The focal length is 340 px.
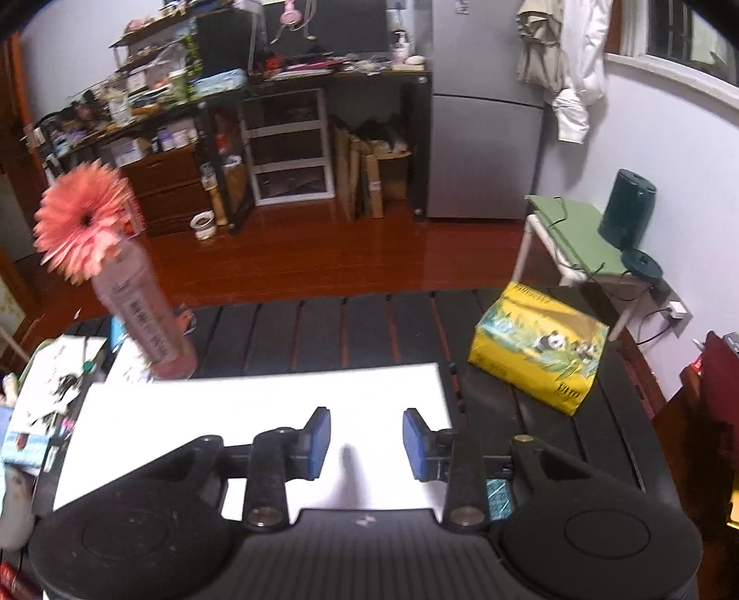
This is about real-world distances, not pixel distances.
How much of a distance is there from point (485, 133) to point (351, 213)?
2.388 ft

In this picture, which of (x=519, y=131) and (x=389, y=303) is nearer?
(x=389, y=303)

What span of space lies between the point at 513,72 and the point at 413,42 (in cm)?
54.4

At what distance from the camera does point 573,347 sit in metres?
0.29

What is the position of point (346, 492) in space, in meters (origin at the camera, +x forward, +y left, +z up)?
(0.171, 0.011, -0.085)

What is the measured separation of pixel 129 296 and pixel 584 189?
1451 millimetres

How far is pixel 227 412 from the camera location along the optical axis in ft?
0.68

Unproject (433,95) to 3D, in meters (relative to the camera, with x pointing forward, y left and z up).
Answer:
(1.083, -0.256, 0.933)

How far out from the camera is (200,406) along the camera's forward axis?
21.1cm

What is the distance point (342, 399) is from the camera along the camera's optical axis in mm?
213

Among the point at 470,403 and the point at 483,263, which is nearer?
the point at 470,403

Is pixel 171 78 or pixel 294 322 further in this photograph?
pixel 171 78

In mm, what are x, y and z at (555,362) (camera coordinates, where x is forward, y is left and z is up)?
(295, -181, -26)

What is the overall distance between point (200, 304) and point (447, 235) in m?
1.11

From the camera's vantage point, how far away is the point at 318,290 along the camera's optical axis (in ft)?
4.24

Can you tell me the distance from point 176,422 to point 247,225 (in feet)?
5.43

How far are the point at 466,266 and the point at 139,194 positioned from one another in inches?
68.20

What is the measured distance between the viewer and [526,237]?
40.91 inches

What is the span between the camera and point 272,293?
129.0 cm

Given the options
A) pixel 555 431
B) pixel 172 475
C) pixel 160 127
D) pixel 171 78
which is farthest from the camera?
pixel 160 127

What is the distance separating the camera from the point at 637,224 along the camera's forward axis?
28.66 inches

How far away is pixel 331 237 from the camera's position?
1513 mm

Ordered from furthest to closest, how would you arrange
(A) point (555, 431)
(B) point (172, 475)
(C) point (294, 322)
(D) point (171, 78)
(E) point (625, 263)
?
(D) point (171, 78) → (E) point (625, 263) → (C) point (294, 322) → (A) point (555, 431) → (B) point (172, 475)
